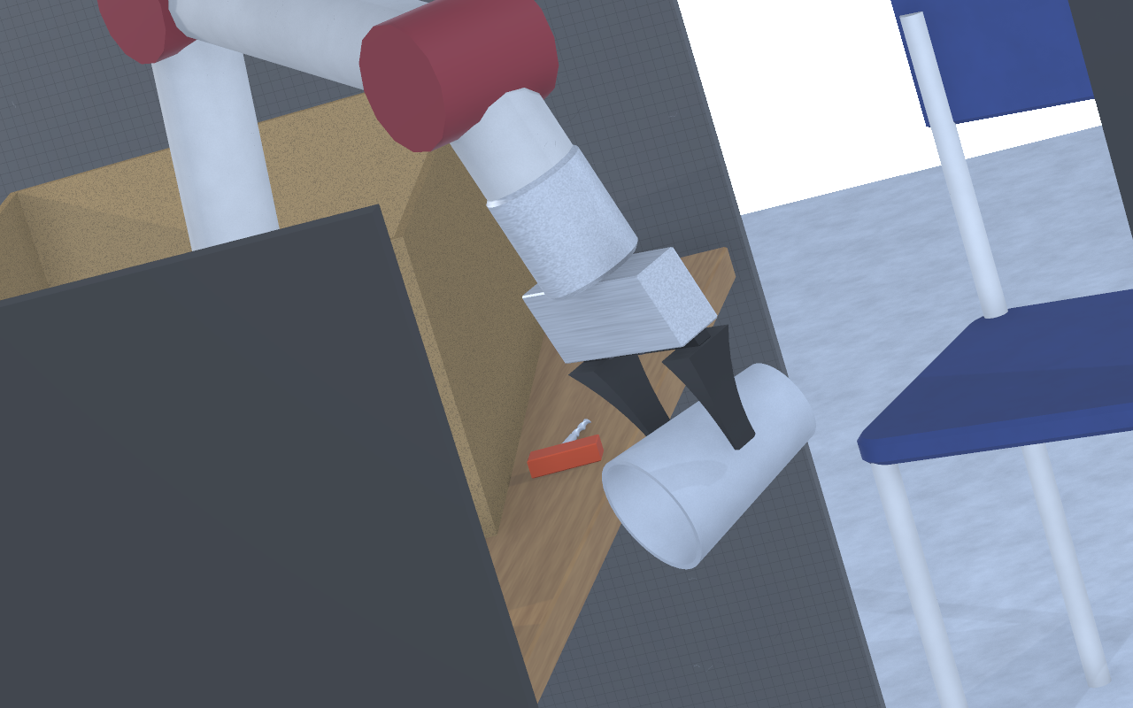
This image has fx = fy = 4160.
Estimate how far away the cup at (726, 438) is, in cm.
230.5
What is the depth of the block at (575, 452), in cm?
301.1
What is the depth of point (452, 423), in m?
2.848
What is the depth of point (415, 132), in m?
2.213
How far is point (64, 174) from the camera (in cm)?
359.5
